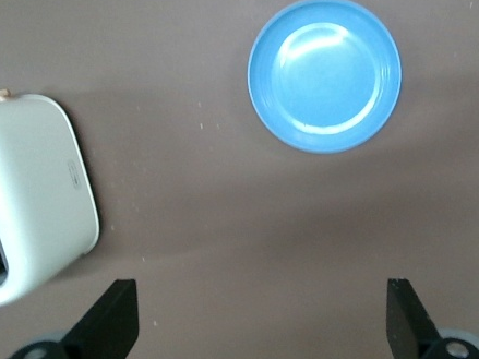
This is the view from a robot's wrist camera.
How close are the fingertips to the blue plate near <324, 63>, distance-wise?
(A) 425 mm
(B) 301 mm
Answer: A
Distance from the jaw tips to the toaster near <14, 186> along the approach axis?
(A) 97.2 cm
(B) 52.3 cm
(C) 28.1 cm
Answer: C
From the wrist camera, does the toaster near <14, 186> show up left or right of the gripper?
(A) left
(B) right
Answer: A
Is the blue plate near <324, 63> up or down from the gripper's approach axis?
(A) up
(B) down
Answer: A
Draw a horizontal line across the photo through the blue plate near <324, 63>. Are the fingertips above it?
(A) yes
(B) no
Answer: B
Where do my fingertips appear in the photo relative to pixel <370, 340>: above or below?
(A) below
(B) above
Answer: B
